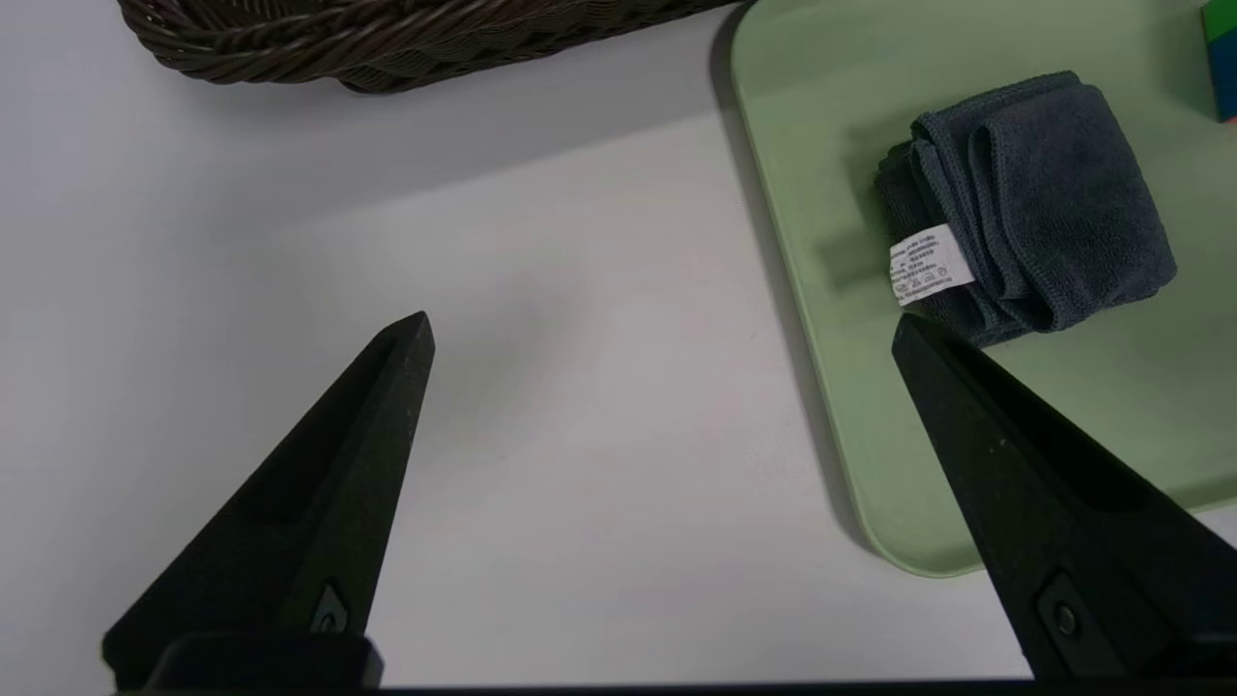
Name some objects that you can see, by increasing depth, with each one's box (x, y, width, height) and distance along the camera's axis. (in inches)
- dark gray folded towel: [876, 72, 300, 273]; 9.4 in
- green tray: [732, 0, 505, 576]; 11.2 in

